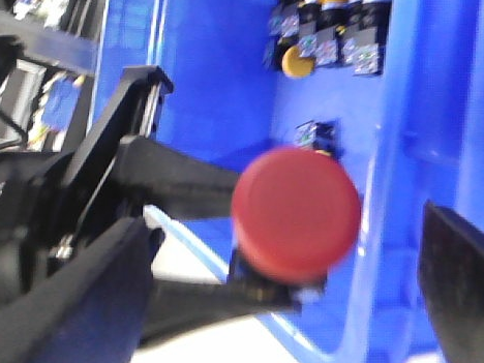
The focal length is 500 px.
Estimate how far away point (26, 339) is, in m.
0.07
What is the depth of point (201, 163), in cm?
19.8
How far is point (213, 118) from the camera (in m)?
0.62
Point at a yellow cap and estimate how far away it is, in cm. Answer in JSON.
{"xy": [296, 66], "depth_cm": 59.7}
